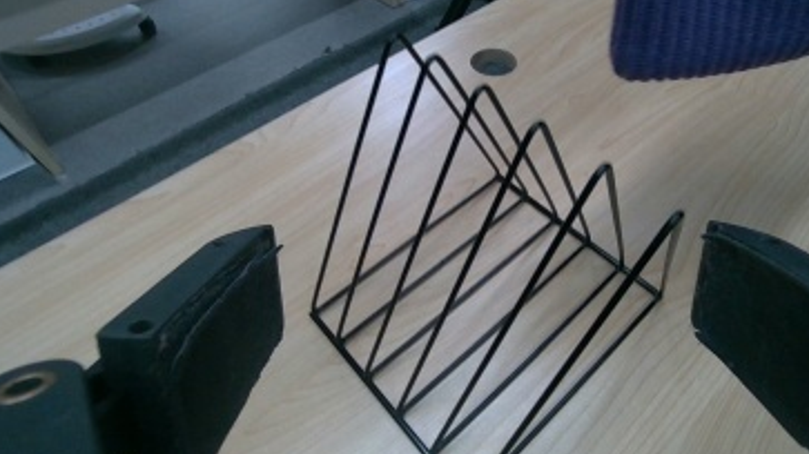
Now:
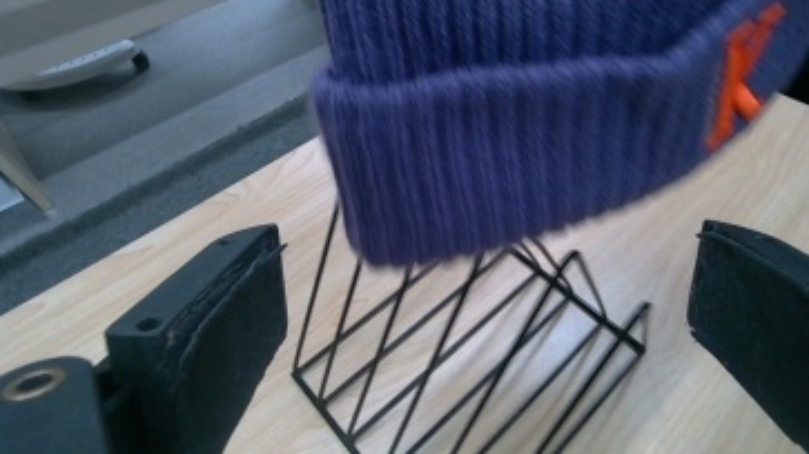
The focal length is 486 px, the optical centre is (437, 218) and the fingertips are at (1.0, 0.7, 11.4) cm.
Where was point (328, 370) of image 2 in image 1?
[346, 311]
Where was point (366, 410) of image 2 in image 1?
[384, 348]
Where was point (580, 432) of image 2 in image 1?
[596, 372]
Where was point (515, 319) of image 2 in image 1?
[531, 266]
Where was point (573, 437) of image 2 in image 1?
[589, 377]
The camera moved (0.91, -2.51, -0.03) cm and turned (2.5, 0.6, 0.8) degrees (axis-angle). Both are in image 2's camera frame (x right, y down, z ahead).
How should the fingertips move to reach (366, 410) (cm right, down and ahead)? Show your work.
Match in image 1: (384, 348)
Lens distortion: small
Without the rotation = (384, 348) rotated by (-2.5, -0.6, -0.8) degrees = (380, 372)
Disparity in y = 372 − 410 = -38 px
Pixels from centre = 372 − 218 = 154 px
Depth = (focal length × move down − pixels from centre × move ahead) / disparity = (486 × (-2.51) − 154 × (-0.03)) / (-38) = (-1219.86 − (-4.62)) / (-38) = -1215.24 / (-38) = 32.0 cm
Right of the camera = (x − centre x) × depth / focal length = (366 − 437) × 32.0 / 486 = -4.7 cm
Down from the camera = (y − centre y) × depth / focal length = (410 − 218) × 32.0 / 486 = 12.6 cm
From the fingertips = (right, down, depth) − fingertips = (-4.7, 12.6, 32.0) − (1.0, 0.7, 11.4) = (-5.7, 11.9, 20.6) cm
Between the fingers? no
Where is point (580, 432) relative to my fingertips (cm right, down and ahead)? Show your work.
Match in image 1: (596, 372)
Lens distortion: small
Without the rotation = (596, 372) rotated by (-2.5, -0.6, -0.8) degrees = (595, 393)
Disparity in y = 393 − 432 = -39 px
Pixels from centre = 393 − 218 = 175 px
Depth = (focal length × move down − pixels from centre × move ahead) / disparity = (486 × (-2.51) − 175 × (-0.03)) / (-39) = (-1219.86 − (-5.25)) / (-39) = -1214.61 / (-39) = 31.1 cm
Right of the camera ≈ 9.2 cm
Down from the camera ≈ 13.8 cm
From the fingertips = (right, down, depth) − fingertips = (9.2, 13.8, 31.1) − (1.0, 0.7, 11.4) = (8.2, 13.1, 19.7) cm
Between the fingers? no
